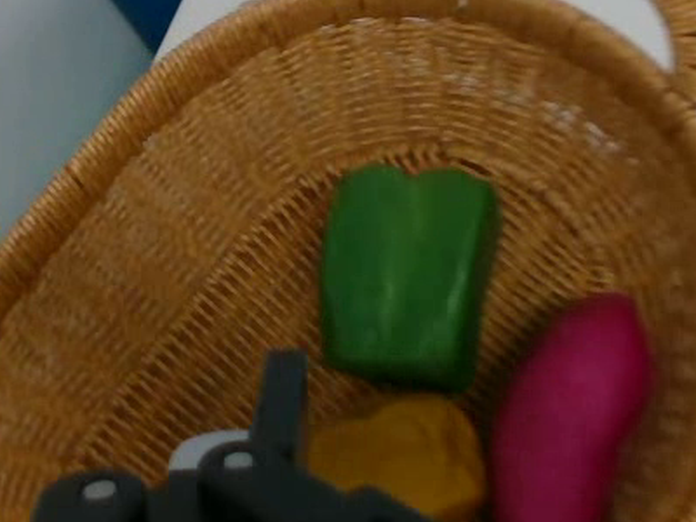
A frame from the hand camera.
am i right that the spot at pixel 94,112 is further from camera than the pepper near 406,272
Yes or no?
=> yes
Which is the closer of the two, the spot at pixel 93,296 or the spot at pixel 595,432?
=> spot at pixel 595,432
I'd like to know the distance between the spot at pixel 11,453 and the pepper near 406,272. Report lengths in m. Just the number.
=> 0.186
Estimate how far from the lens the spot at pixel 251,42 is. Report lengths in m. Just the number.
=> 0.424
How far back from the lens is the spot at pixel 11,453? Report lengths in m. Just the number.
=> 0.438
The spot at pixel 7,390 is how far from the camera? Report lengths in m. Just the number.
=> 0.430
camera to the spot at pixel 275,89 distance pls
Report lengths in m. Just the number.
=> 0.446
